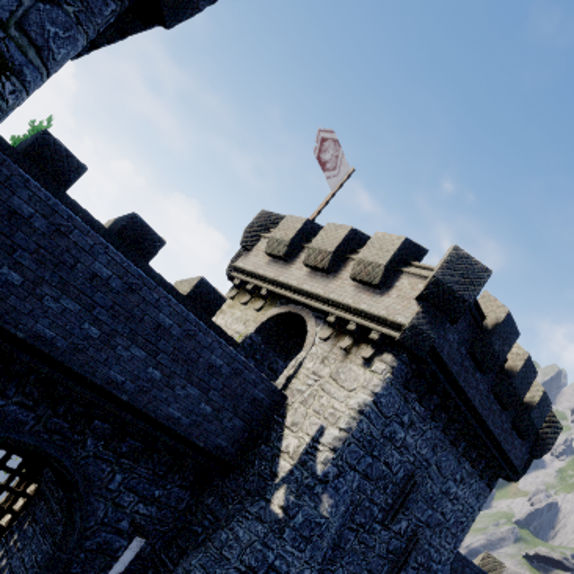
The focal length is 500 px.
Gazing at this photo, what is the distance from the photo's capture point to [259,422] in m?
14.9

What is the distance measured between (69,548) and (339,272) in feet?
35.9

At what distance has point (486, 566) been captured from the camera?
25.8 meters

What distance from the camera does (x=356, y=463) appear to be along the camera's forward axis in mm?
13567

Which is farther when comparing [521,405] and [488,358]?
[521,405]

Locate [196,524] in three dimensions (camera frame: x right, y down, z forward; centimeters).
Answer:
(-252, 685, 1426)

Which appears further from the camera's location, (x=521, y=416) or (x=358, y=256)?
(x=521, y=416)

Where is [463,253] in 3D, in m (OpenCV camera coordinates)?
(5.05, -0.93, 13.86)

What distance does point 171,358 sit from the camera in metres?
12.9

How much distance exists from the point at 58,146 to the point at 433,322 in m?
11.1

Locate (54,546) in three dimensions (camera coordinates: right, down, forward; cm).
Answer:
(-589, 672, 1320)

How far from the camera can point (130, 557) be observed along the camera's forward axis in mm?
12794

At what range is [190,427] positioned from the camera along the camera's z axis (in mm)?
13591

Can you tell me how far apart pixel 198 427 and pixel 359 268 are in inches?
269

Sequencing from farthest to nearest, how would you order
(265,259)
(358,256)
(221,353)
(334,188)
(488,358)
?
(334,188)
(265,259)
(358,256)
(488,358)
(221,353)

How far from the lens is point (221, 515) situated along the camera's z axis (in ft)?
45.7

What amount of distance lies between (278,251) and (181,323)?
7446 millimetres

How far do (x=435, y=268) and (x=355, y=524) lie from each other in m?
7.91

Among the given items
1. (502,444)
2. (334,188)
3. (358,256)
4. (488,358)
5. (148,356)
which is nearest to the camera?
(148,356)

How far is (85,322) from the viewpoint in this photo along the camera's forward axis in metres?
11.6

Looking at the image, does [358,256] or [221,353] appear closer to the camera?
[221,353]

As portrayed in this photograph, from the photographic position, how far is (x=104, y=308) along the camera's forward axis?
11759 mm

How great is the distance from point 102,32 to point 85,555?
39.4 feet
